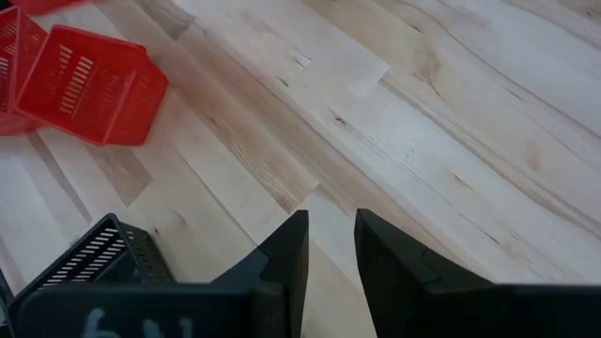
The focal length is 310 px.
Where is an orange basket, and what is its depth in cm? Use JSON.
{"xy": [92, 93], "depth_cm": 40.1}
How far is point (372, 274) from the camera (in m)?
0.085
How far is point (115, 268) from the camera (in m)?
0.336
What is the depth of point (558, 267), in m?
0.231
